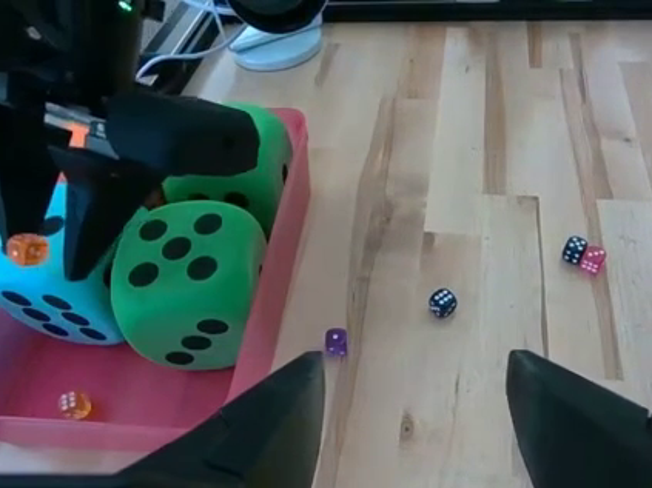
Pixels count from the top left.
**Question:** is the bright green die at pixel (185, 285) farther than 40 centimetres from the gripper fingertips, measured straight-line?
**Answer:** no

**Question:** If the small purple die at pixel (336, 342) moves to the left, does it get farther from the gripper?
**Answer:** yes

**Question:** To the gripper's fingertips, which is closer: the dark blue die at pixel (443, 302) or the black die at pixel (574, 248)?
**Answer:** the dark blue die

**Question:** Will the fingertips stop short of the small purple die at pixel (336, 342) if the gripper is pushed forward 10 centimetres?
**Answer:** yes

